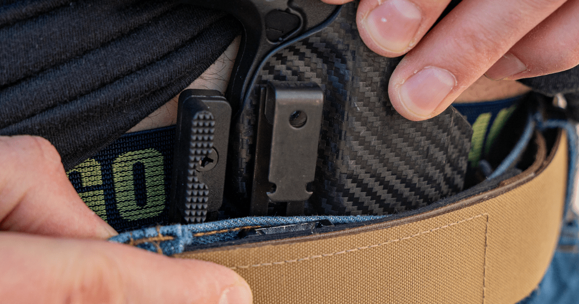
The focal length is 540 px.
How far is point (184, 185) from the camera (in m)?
0.149
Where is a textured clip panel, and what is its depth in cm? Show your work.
Position in the image: (199, 156)
Edge pixels: (193, 222), (205, 89)
Size in the image = √((205 − 193)² + (222 − 89)²) = 134 px
Real size ≈ 3.7 cm
Distance = focal length × real size / size in the image = 540 × 3.7 / 134 = 14.9 cm
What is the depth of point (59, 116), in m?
0.141
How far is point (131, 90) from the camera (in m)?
0.146
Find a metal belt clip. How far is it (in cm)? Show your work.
Position in the image: (286, 145)
Edge pixels: (266, 214), (297, 82)
Size in the image = √((297 − 266)² + (214 − 82)²) = 136 px
Real size ≈ 4.0 cm
Distance = focal length × real size / size in the image = 540 × 4.0 / 136 = 15.9 cm
